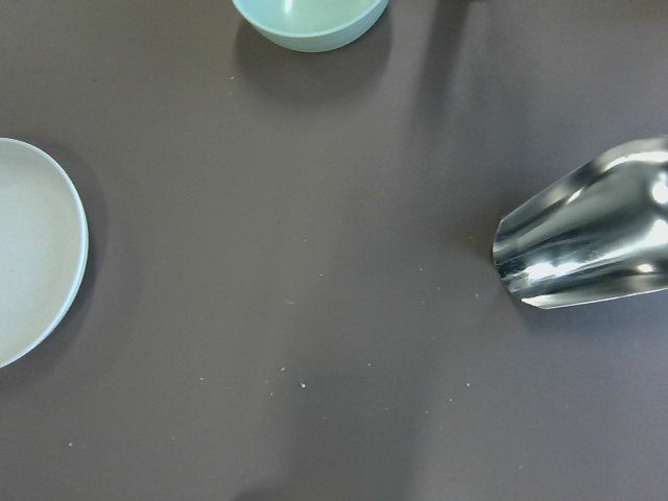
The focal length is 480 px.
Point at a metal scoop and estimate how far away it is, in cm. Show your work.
Pixel: (582, 242)
Edge pixels: (576, 171), (597, 300)
Span in pixels = √((597 − 576)² + (300 − 171)²) = 131 px
Physical span ≈ 8.8 cm
Distance = focal length × physical span / span in pixels = 480 × 8.8 / 131 = 32.2 cm
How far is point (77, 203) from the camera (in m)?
0.402
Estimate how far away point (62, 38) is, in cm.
45.2
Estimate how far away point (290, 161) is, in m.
0.391
